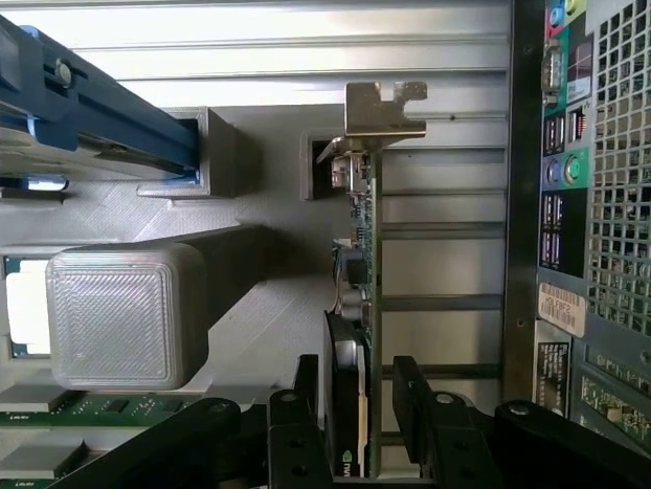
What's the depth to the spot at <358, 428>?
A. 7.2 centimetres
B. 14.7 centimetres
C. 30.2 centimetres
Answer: B
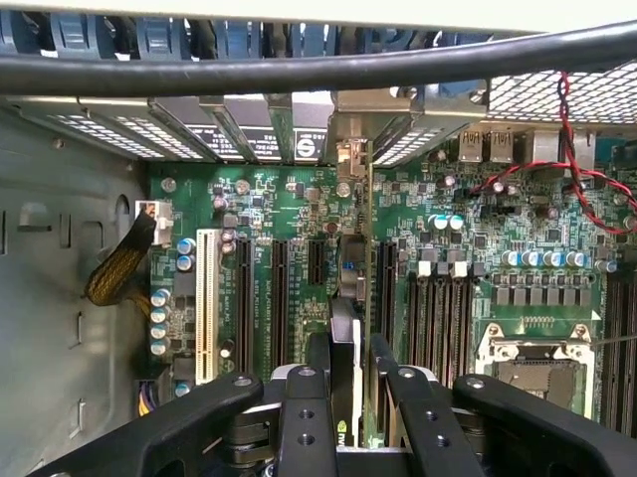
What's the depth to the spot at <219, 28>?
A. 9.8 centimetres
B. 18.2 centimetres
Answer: A
